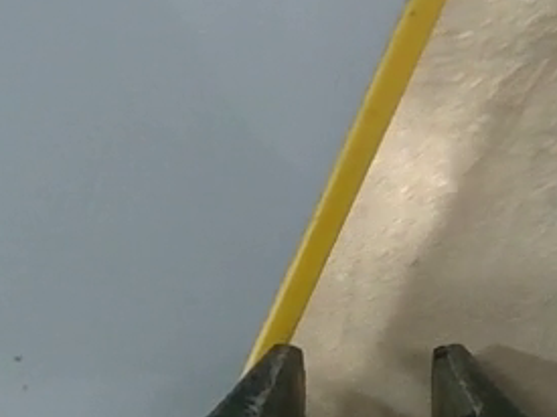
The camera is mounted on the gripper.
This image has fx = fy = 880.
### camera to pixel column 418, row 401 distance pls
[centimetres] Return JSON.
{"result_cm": 15.5}

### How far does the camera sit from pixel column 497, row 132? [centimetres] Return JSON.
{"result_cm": 14.8}

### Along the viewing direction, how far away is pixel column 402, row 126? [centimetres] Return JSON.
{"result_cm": 16.2}

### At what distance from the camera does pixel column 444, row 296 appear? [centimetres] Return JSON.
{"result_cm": 15.3}

